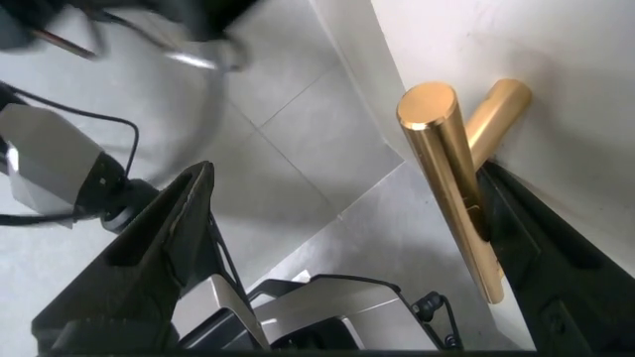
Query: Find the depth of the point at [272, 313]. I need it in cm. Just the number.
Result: 70.7
